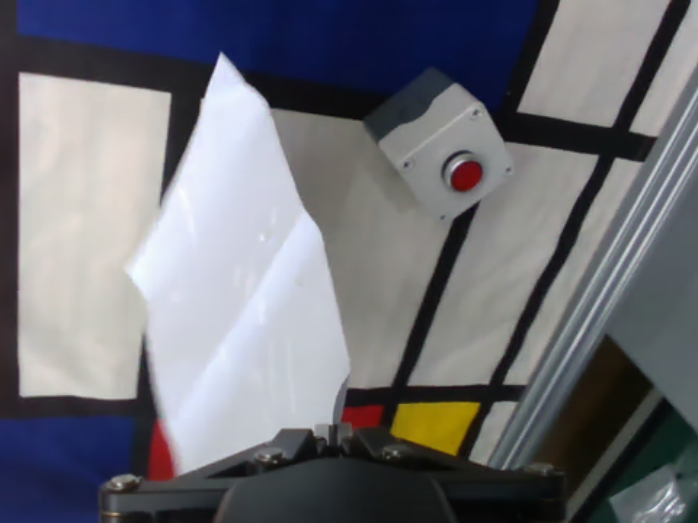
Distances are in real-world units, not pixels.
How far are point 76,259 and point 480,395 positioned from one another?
478 millimetres

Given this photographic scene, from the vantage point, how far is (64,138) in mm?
465

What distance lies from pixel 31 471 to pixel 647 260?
0.667 m

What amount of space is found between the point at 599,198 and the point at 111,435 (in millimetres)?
530

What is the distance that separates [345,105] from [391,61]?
4.9cm

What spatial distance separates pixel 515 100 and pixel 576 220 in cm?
16.4

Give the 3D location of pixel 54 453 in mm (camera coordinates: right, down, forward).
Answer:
(-278, 182, 624)

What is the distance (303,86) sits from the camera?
1.625 feet

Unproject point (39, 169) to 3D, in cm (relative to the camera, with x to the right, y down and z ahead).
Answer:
(-22.2, -6.6, 47.2)

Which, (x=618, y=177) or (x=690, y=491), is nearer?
(x=618, y=177)

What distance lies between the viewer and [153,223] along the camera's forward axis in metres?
0.523

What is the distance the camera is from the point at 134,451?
2.147 feet

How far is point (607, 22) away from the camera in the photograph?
54.3 cm

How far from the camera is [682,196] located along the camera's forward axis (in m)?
0.687

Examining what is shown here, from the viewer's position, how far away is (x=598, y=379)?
187.9 centimetres

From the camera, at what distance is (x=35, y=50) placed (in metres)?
0.427

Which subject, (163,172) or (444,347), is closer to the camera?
(163,172)

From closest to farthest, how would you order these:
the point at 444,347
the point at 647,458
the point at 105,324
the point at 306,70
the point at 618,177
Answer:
1. the point at 306,70
2. the point at 105,324
3. the point at 618,177
4. the point at 444,347
5. the point at 647,458

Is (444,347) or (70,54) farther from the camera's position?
(444,347)

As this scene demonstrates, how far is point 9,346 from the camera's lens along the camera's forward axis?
0.548 m

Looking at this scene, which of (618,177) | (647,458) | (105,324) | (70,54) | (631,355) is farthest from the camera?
(647,458)

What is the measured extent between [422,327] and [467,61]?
0.279 metres

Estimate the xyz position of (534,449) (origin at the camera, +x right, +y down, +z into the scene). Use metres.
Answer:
(0.237, 0.241, 0.847)
